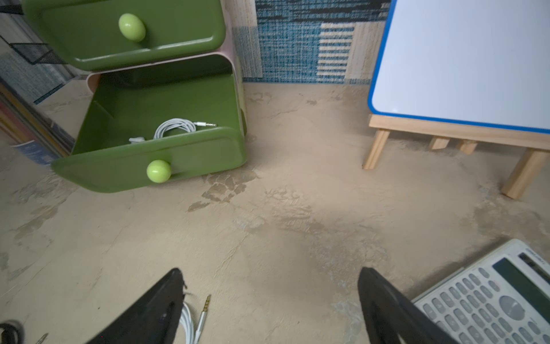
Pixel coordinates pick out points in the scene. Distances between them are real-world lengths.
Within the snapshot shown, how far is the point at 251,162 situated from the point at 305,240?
15.5cm

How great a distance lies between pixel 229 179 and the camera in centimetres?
32.6

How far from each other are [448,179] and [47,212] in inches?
25.17

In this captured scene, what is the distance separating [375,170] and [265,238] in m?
0.203

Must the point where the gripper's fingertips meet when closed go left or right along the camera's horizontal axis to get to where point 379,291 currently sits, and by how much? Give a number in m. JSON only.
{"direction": "right", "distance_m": 0.043}

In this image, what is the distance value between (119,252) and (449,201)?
466 millimetres

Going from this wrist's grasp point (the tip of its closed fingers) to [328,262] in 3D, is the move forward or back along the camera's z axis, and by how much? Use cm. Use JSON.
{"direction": "forward", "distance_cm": 14.4}

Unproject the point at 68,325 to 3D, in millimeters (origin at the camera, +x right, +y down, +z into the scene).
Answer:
(-235, 168, 223)

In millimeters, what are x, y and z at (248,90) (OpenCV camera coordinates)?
(-59, -183, 478)

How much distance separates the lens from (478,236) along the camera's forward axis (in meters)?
0.239

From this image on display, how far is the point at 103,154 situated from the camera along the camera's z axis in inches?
7.97

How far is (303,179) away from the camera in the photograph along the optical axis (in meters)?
0.313

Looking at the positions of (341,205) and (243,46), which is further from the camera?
(243,46)

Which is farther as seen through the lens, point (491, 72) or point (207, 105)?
point (207, 105)

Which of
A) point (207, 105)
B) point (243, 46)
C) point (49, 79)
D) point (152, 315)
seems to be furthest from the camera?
point (49, 79)

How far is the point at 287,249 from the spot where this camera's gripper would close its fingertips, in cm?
16.5

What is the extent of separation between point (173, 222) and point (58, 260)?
158 mm

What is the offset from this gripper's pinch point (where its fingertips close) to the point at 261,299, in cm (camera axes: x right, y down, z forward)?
(-1.2, 8.8, 12.8)

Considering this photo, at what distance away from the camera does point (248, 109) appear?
434 mm

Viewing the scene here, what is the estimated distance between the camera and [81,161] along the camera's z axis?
20.0cm

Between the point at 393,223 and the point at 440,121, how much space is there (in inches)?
5.27

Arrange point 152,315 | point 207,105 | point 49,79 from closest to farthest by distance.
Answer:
point 152,315
point 207,105
point 49,79

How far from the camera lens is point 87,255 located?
0.887 feet

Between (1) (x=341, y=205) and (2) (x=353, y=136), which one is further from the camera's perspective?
(2) (x=353, y=136)

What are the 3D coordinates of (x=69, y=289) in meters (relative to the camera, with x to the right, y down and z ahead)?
(-0.258, 0.142, 0.246)

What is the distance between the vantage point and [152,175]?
0.213 meters

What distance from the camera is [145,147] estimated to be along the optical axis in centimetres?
20.8
